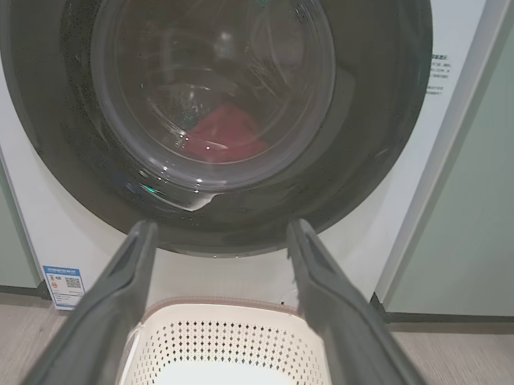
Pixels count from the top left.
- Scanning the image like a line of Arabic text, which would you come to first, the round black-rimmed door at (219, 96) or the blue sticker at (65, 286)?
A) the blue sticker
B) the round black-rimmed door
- B)
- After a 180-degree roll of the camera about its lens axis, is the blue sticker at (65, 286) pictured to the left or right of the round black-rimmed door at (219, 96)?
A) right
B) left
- A)
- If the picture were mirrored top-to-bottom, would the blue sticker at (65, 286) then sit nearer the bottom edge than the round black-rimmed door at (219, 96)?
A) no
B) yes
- A)
